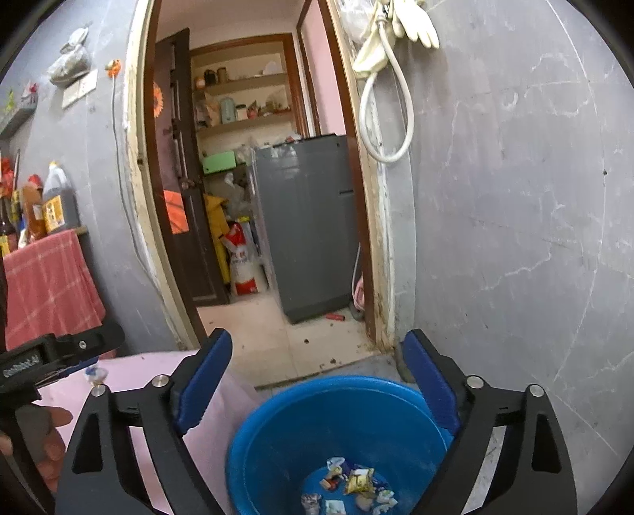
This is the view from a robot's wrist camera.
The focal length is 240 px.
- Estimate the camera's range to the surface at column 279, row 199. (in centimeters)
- Around 100.6 centimeters.
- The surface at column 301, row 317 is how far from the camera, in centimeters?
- Around 121.2 centimeters.
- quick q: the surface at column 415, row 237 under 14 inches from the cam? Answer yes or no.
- No.
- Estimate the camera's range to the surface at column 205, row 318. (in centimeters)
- Around 137.7 centimeters.
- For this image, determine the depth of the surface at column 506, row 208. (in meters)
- Around 0.382 meters.
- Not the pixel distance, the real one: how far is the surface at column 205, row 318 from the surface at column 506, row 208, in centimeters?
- Around 153.6 centimeters.
